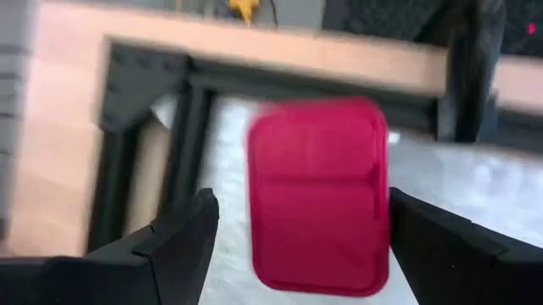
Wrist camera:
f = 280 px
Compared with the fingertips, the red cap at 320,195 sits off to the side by 0.6 centimeters to the right.
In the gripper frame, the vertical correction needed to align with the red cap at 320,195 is 1.1 centimeters up.
